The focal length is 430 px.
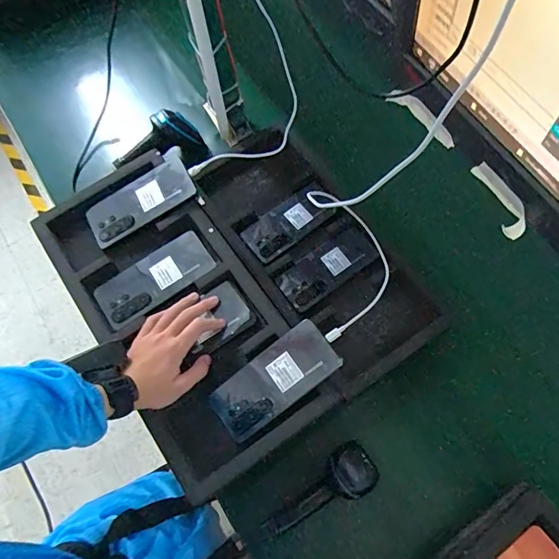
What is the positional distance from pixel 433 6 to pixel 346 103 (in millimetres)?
467

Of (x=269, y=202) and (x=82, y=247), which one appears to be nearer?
(x=82, y=247)

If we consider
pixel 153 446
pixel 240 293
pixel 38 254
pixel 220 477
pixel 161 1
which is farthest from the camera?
pixel 38 254

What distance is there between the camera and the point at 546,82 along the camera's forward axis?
0.231 meters

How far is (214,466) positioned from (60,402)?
0.194m

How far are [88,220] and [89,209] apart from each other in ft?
0.056

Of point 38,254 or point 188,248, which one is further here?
point 38,254

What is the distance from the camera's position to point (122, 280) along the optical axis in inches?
26.31

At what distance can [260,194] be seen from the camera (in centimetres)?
80.6

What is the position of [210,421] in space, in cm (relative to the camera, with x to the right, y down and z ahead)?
(-8.8, 18.3, 55.3)

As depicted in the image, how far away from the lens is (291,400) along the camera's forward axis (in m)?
0.544

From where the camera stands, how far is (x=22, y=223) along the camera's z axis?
71.72 inches

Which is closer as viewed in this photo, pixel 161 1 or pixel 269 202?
pixel 269 202

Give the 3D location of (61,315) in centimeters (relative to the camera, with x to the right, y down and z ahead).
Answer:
(-78.0, 13.5, 161.3)

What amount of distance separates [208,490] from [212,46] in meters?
0.647

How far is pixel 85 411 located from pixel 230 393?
17.3 cm

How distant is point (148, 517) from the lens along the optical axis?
1.857 ft

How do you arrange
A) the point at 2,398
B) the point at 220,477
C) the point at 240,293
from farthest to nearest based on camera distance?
the point at 240,293 → the point at 220,477 → the point at 2,398

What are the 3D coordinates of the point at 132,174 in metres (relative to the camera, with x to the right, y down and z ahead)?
(-0.232, -0.164, 0.720)

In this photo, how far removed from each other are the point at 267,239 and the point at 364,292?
20.2 centimetres

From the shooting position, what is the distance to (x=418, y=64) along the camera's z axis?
0.297 metres

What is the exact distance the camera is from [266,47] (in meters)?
0.778

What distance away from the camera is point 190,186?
677mm
